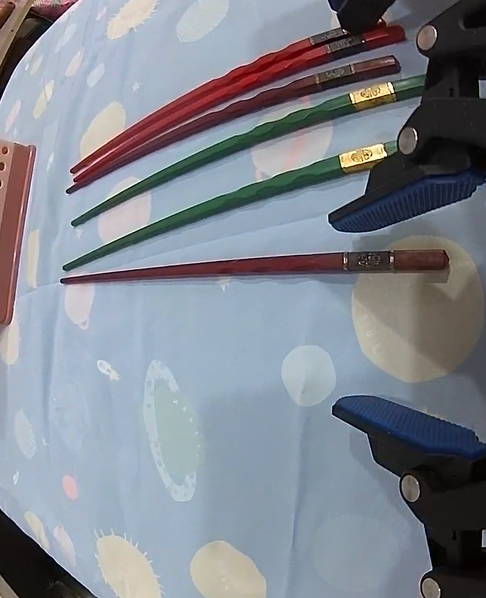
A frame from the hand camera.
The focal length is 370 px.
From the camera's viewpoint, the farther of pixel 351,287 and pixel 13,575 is pixel 13,575.
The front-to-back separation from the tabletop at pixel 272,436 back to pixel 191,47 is 5.4 centimeters.
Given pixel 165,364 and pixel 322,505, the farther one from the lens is pixel 165,364.
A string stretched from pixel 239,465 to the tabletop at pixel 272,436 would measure 2.3 centimeters.
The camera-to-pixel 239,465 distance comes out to 15.7 centimeters.
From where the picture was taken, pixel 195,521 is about 16.7 centimeters away.
